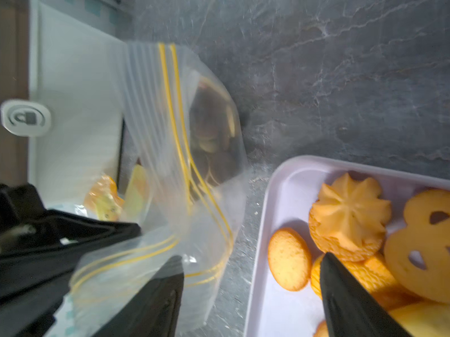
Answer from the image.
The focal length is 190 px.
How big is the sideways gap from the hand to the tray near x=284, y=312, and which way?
1.1 in right or so.
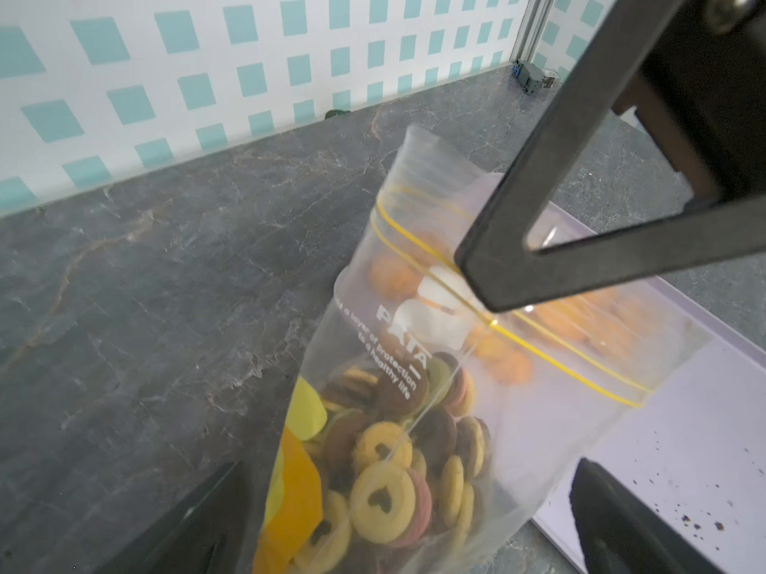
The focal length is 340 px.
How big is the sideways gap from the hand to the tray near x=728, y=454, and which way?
9.7 in right or so.
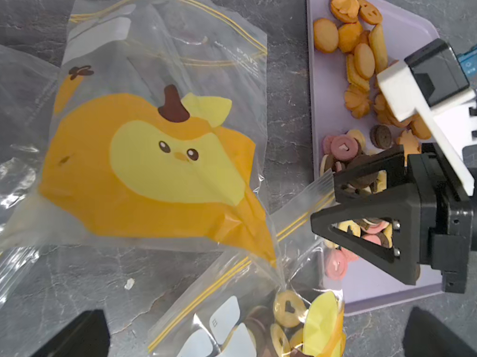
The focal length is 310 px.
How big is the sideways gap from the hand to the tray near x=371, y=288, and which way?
5.5 in right or so.
